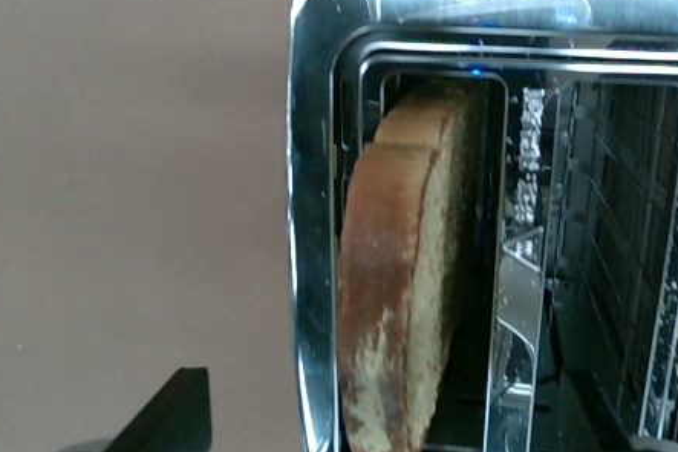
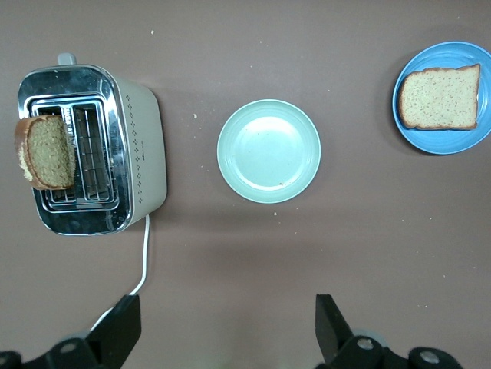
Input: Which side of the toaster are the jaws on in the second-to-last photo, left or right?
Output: left
